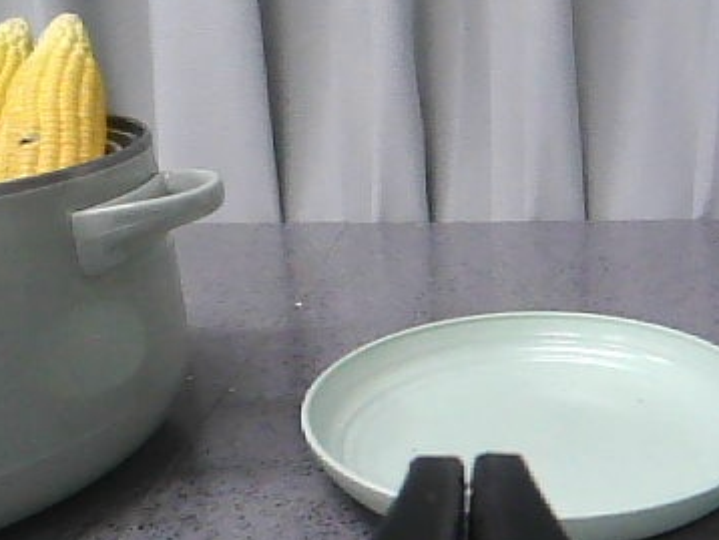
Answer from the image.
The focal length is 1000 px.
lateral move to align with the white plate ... right by 3.1 inches
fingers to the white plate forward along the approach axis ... 11.0 inches
